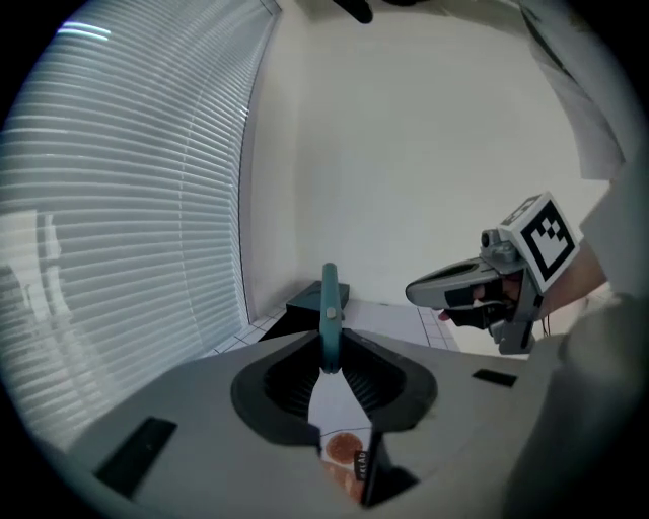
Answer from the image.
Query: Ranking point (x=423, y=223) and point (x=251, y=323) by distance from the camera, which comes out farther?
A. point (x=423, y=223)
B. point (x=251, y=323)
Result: A
